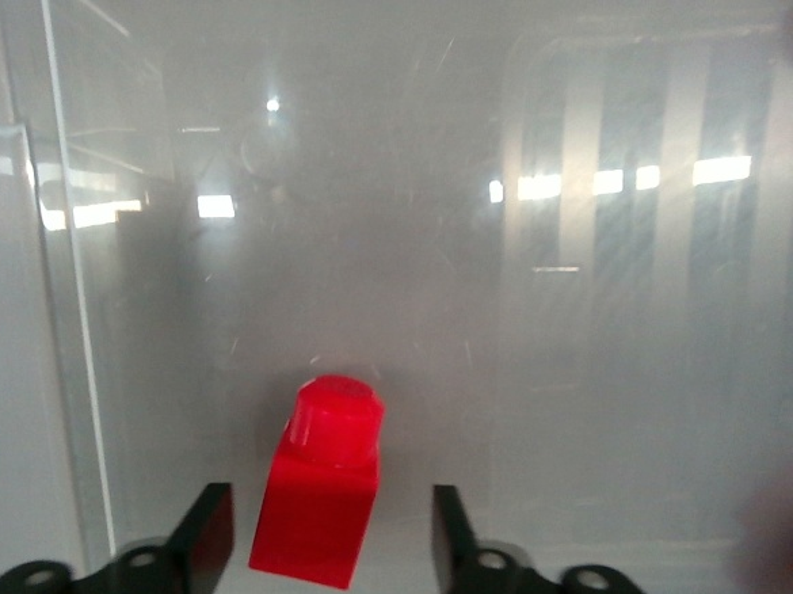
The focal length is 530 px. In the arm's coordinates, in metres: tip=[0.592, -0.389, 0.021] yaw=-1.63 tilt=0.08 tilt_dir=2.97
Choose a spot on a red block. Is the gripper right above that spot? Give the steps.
Red block: pixel (324, 475)
Spot straight below the gripper: (330, 530)
Offset right in the image ~ 0.001 m
Offset up in the image ~ 0.025 m
Image right, in the arm's axes = (cos(yaw), sin(yaw)) = (cos(-1.63), sin(-1.63)) = (-0.059, -0.998)
Image up, in the arm's axes = (-sin(yaw), cos(yaw)) = (0.998, -0.059)
Move = offset right * image right + offset up * image up = 0.001 * (-0.059, -0.998) + 0.025 * (0.998, -0.059) = (0.025, -0.002) m
New position = tip + move = (0.592, -0.389) + (0.025, -0.002) = (0.617, -0.391) m
Distance to move = sqrt(0.025**2 + (-0.002)**2) = 0.025 m
Lined up (within 0.02 m)? 0.025 >= 0.02, so no
